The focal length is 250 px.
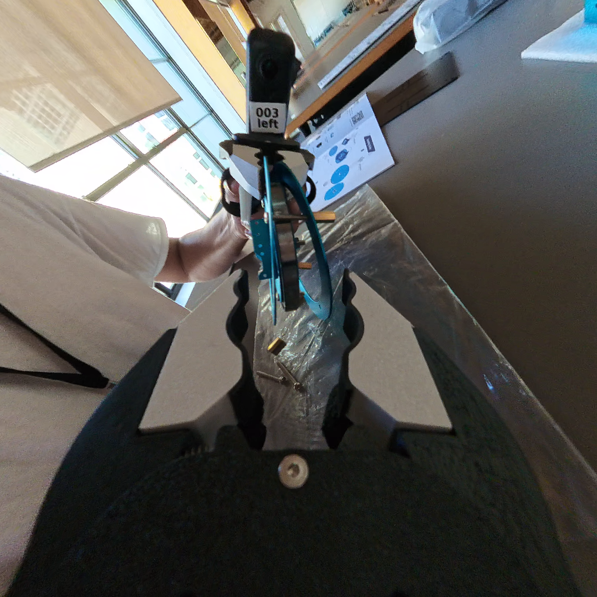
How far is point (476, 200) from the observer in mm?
191

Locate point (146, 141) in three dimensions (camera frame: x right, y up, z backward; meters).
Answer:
(-1.603, 1.659, -2.648)

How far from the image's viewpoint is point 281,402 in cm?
19.2

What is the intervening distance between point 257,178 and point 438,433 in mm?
180

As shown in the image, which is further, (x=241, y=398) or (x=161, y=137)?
(x=161, y=137)

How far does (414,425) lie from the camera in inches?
2.42

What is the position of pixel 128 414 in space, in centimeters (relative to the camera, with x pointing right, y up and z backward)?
(-4.3, -3.0, -6.4)

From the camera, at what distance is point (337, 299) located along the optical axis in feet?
0.728

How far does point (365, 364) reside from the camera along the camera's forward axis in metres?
0.077

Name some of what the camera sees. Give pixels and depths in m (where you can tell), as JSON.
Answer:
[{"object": "clear plastic bag", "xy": [371, 258]}, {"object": "brass standoff", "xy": [274, 347], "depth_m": 0.227}, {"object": "instruction sheet", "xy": [352, 151], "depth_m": 0.399}]

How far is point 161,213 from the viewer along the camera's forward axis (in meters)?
2.440

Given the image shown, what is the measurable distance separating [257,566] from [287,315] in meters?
0.217

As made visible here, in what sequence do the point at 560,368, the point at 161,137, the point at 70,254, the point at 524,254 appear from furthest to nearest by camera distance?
1. the point at 161,137
2. the point at 70,254
3. the point at 524,254
4. the point at 560,368

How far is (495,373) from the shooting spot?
0.121 m

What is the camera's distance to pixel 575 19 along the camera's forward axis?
239 mm

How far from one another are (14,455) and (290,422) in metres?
0.225

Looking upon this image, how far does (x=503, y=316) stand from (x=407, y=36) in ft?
3.627

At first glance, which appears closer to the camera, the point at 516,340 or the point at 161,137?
the point at 516,340
